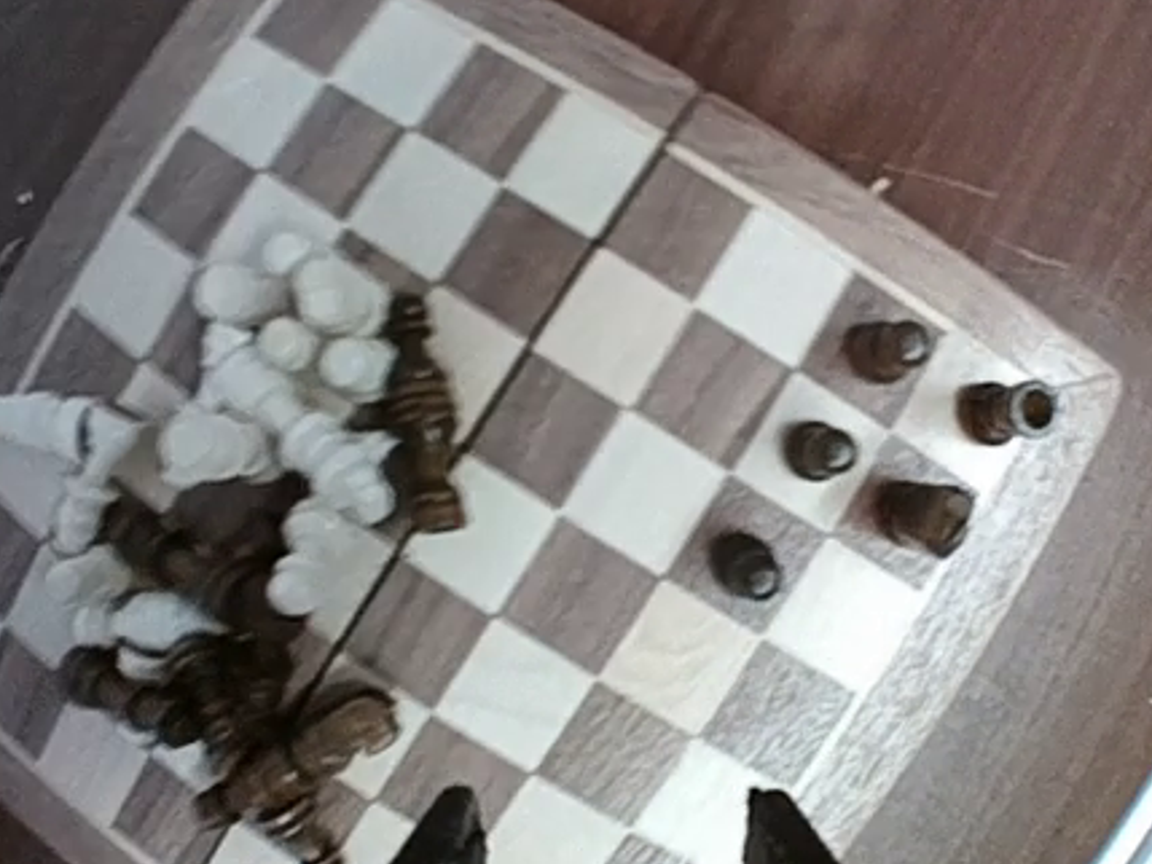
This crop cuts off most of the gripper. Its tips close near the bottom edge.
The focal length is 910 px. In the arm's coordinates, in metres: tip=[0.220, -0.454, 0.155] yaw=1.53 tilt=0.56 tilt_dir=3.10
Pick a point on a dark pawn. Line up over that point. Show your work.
Dark pawn: at (739, 556)
Where the gripper would land: (620, 644)
Error right in the image ≈ 0.029 m
Error up in the image ≈ 0.022 m
Image right, in the arm's axes = (cos(yaw), sin(yaw)) = (cos(1.53), sin(1.53)) = (0.041, 0.999)
Image up, in the arm's axes = (-sin(yaw), cos(yaw)) = (-0.999, 0.041)
Move = error right × image right + error up × image up = 0.029 × (0.041, 0.999) + 0.022 × (-0.999, 0.041) = (-0.021, 0.030) m
Target = tip + move = (0.220, -0.454) + (-0.021, 0.030) = (0.199, -0.424) m
Length of the move = √((-0.021)² + 0.030²) = 0.037 m
Lined up to begin with (within 0.02 m)? 0.037 ≥ 0.02, so no
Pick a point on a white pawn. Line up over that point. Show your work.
White pawn: at (234, 293)
Where the gripper would land: (620, 644)
Error right in the image ≈ -0.088 m
Error up in the image ≈ 0.081 m
Image right, in the arm's axes = (cos(yaw), sin(yaw)) = (cos(1.53), sin(1.53)) = (0.041, 0.999)
Image up, in the arm's axes = (-sin(yaw), cos(yaw)) = (-0.999, 0.041)
Move = error right × image right + error up × image up = -0.088 × (0.041, 0.999) + 0.081 × (-0.999, 0.041) = (-0.085, -0.085) m
Target = tip + move = (0.220, -0.454) + (-0.085, -0.085) = (0.135, -0.539) m
Length of the move = √((-0.085)² + (-0.085)²) = 0.120 m
Lined up to begin with (within 0.02 m)? 0.120 ≥ 0.02, so no
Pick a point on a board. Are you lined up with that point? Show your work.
Board: at (645, 275)
Where the gripper would land: (620, 644)
Error right in the image ≈ 0.006 m
Error up in the image ≈ 0.092 m
Image right, in the arm's axes = (cos(yaw), sin(yaw)) = (cos(1.53), sin(1.53)) = (0.041, 0.999)
Image up, in the arm's axes = (-sin(yaw), cos(yaw)) = (-0.999, 0.041)
Move = error right × image right + error up × image up = 0.006 × (0.041, 0.999) + 0.092 × (-0.999, 0.041) = (-0.092, 0.010) m
Target = tip + move = (0.220, -0.454) + (-0.092, 0.010) = (0.128, -0.444) m
Length of the move = √((-0.092)² + 0.010²) = 0.093 m
Lined up (within 0.02 m)? 0.093 ≥ 0.02, so no
